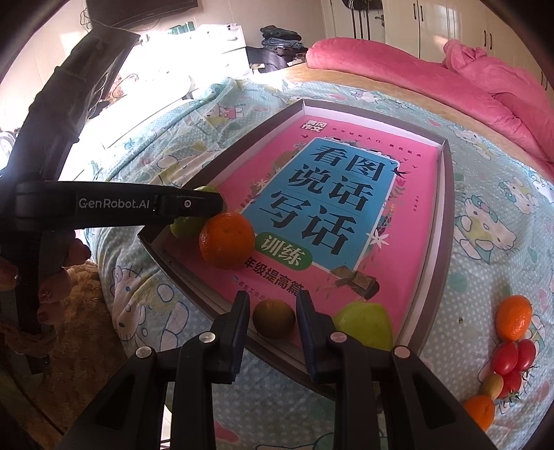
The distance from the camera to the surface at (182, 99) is 36.8 inches.
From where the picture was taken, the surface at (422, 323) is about 3.8 inches away.
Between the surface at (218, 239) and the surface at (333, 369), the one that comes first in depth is the surface at (333, 369).
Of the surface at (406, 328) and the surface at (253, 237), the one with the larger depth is the surface at (253, 237).
